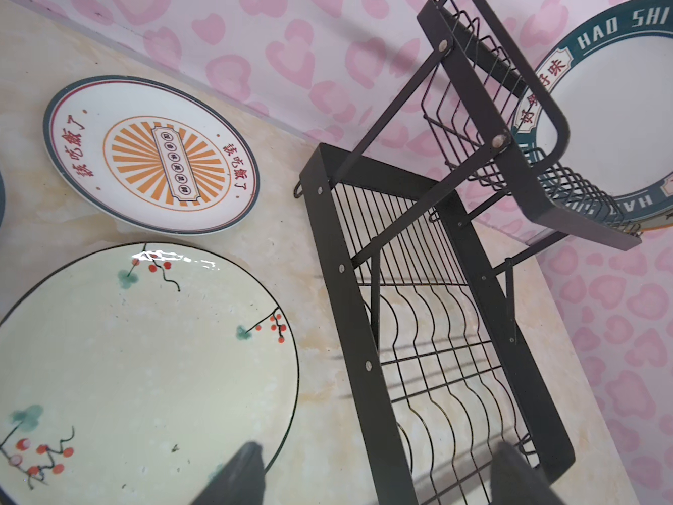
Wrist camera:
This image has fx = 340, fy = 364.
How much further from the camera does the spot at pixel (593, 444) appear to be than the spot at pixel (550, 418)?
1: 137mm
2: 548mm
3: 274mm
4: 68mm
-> 1: 137mm
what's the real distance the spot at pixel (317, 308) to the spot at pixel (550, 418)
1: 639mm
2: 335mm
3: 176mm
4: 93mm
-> 2: 335mm
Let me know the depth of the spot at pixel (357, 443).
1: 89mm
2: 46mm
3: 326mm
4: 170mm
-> 3: 326mm
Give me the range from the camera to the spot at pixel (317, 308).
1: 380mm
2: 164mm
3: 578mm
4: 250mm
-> 1: 380mm
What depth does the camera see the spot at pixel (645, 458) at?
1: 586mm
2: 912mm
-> 1: 586mm
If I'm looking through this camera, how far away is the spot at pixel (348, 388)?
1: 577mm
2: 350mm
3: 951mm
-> 2: 350mm
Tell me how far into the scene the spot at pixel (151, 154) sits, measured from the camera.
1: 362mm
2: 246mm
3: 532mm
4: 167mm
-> 1: 362mm
